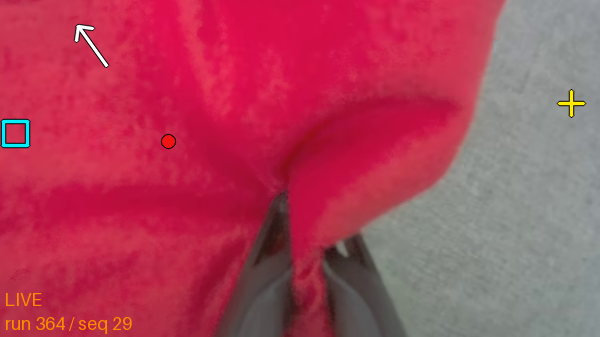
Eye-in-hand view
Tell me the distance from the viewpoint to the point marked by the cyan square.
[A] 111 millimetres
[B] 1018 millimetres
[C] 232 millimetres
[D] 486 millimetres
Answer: [A]
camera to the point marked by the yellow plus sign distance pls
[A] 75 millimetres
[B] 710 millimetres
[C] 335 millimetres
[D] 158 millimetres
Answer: [D]
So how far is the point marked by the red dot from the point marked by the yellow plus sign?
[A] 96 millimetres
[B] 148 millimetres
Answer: [B]
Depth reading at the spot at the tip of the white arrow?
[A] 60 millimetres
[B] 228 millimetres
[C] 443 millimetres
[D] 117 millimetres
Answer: [D]
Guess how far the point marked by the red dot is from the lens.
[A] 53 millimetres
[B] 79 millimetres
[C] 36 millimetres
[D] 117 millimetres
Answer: [D]
